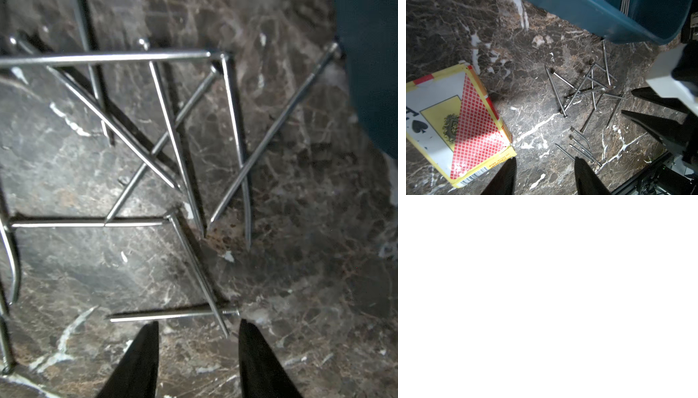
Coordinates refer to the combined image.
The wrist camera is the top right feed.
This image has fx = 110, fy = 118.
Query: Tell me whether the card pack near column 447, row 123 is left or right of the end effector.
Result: left
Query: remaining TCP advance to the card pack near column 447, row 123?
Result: about 0.019 m
